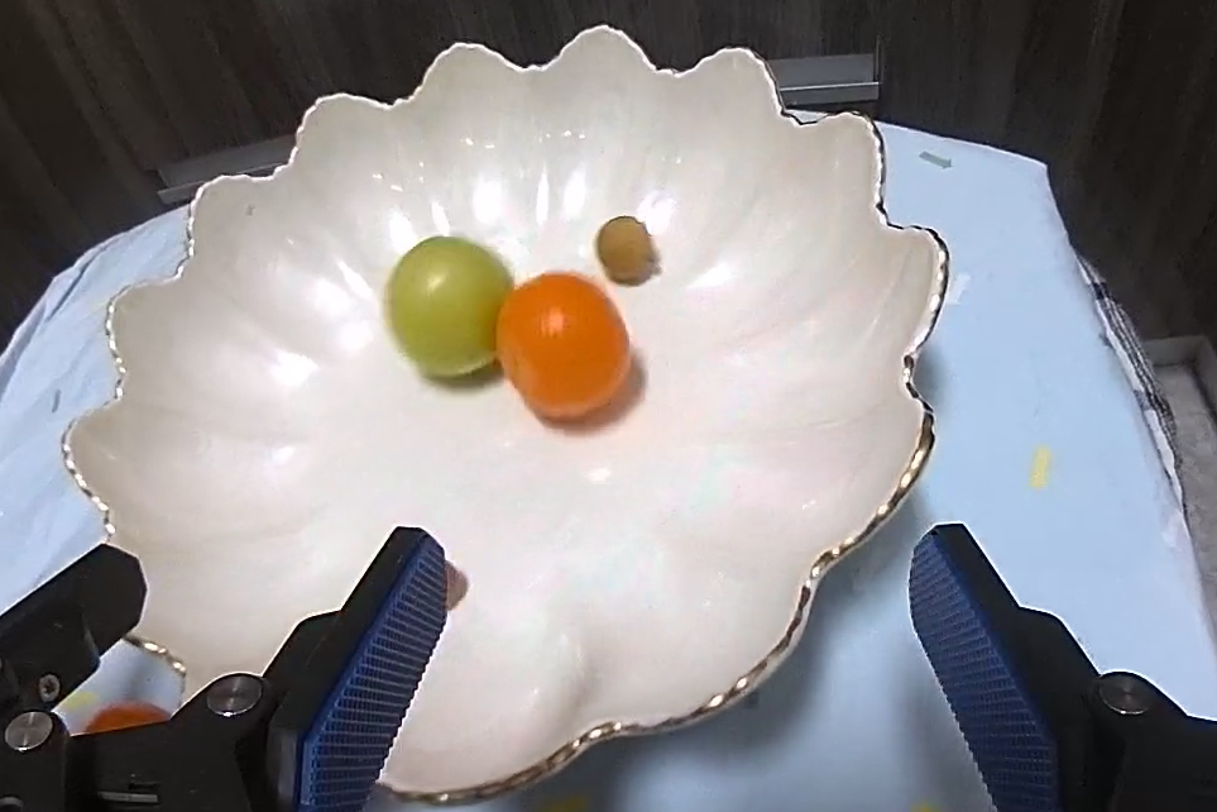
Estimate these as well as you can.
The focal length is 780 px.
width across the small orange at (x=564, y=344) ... 40 millimetres
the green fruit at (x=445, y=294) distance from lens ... 251 millimetres
